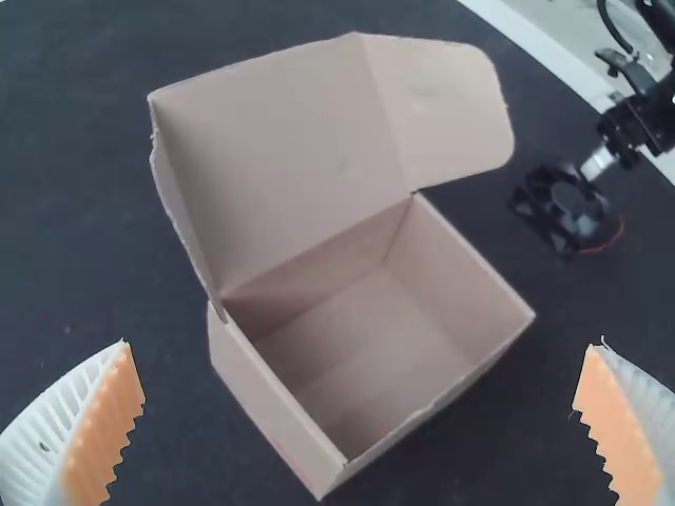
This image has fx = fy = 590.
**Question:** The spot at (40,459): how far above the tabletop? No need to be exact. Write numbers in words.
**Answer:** eleven inches

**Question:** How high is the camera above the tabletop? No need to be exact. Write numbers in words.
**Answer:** fifteen inches

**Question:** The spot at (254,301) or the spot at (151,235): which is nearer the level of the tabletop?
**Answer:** the spot at (151,235)

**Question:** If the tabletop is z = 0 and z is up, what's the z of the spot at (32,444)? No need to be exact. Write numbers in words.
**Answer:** eleven inches

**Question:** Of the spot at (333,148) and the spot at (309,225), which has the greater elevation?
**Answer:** the spot at (333,148)

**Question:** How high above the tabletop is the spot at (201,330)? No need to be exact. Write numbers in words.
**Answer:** zero inches

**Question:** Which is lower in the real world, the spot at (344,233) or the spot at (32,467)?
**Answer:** the spot at (344,233)

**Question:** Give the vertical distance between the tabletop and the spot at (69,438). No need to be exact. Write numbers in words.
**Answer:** eleven inches

